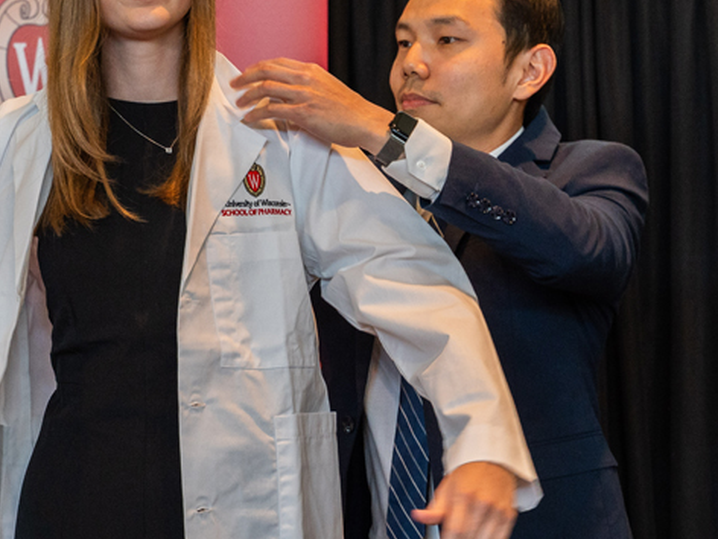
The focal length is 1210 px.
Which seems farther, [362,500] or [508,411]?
[362,500]

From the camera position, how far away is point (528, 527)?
1847 millimetres

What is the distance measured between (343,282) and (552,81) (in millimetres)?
1610

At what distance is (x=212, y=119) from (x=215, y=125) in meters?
0.01

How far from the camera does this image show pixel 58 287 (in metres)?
1.57

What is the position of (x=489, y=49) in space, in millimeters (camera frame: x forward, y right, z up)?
(2082, 221, 376)

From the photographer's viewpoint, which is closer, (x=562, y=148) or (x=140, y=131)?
(x=140, y=131)

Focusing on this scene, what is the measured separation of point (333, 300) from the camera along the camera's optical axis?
1.65 m

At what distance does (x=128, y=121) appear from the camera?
1643mm

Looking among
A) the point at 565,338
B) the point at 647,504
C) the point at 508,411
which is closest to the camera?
the point at 508,411

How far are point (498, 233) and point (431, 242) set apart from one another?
19cm

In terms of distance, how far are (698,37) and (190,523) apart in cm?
204

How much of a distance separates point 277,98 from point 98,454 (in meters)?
0.51

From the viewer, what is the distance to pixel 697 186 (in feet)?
9.80

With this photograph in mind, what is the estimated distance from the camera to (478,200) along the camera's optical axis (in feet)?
5.58

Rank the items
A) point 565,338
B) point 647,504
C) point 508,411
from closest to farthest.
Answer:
point 508,411 < point 565,338 < point 647,504

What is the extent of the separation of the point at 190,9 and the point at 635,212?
82 centimetres

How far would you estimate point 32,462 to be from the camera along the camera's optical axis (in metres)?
1.56

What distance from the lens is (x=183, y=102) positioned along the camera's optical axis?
164 centimetres

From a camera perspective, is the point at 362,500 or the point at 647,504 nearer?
the point at 362,500

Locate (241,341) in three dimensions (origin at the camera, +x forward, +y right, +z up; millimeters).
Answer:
(1545, -151, -92)

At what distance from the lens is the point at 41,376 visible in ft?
5.59

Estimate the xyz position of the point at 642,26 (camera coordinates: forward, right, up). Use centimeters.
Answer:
(300, 69, 59)
